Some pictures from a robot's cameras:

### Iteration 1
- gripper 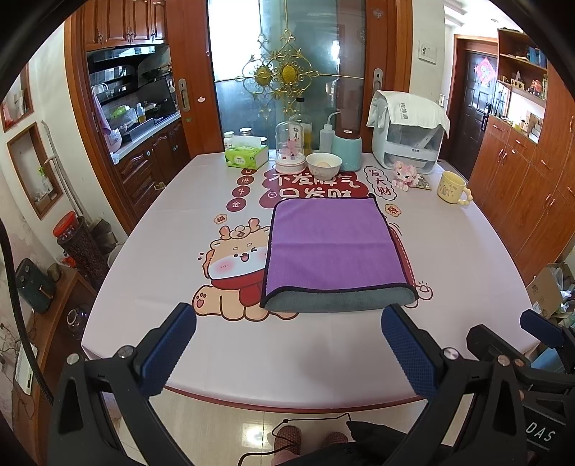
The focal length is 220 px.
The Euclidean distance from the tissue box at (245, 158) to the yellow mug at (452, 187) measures 705 mm.
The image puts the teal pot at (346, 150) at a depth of 655 mm.
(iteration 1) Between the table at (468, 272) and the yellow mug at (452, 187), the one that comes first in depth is the table.
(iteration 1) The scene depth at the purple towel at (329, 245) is 472 mm.

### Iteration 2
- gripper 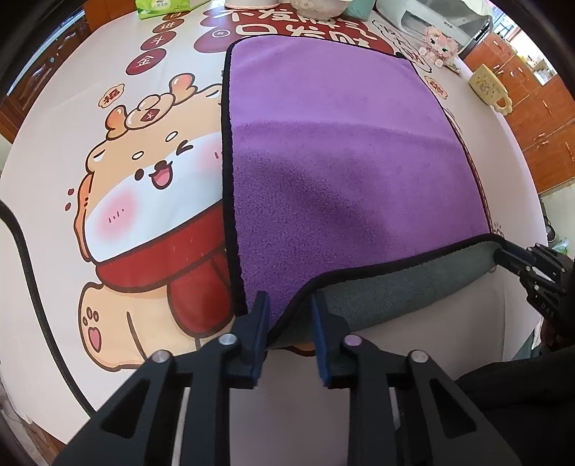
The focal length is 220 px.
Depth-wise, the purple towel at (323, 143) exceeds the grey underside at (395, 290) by 23 mm.
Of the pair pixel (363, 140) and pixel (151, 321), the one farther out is pixel (363, 140).
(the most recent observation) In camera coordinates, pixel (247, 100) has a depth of 157 mm.
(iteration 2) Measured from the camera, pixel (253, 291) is 130 mm away.
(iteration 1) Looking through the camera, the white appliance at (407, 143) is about 648 mm away.
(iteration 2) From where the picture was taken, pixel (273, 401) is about 122 mm away.
